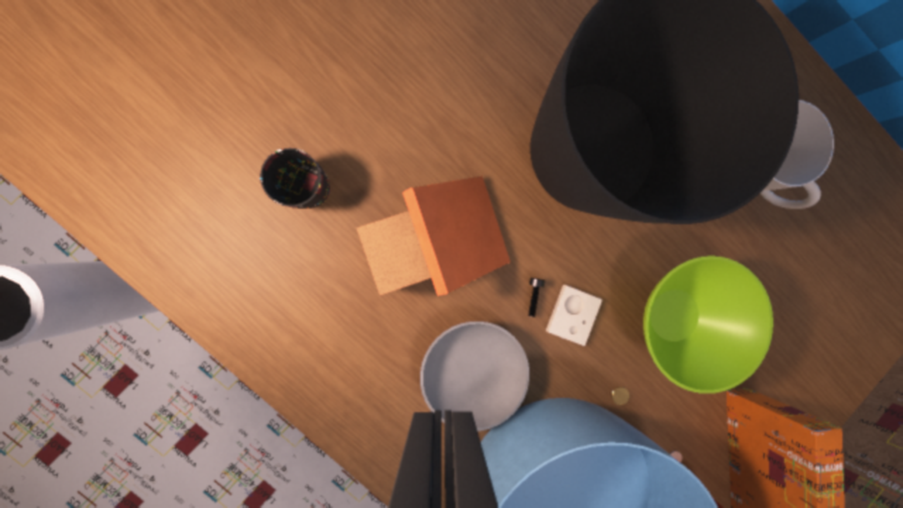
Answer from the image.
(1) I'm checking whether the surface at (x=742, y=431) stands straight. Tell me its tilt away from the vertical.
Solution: 0°
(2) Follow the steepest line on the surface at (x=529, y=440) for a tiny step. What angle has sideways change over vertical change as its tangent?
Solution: 1°
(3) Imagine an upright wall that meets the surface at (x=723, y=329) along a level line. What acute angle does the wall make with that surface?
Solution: 39°
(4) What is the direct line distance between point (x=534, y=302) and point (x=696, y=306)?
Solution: 21.9 centimetres
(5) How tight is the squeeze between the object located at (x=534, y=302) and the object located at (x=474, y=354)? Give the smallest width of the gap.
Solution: 3.6 centimetres
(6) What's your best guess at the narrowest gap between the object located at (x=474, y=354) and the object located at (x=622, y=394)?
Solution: 12.7 centimetres
